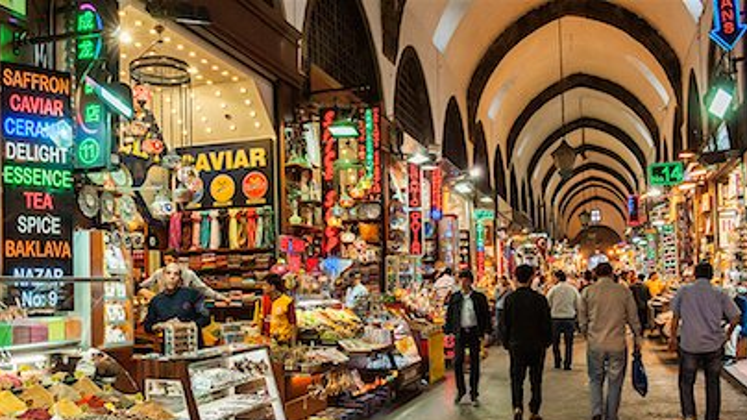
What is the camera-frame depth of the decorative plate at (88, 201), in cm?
590.2
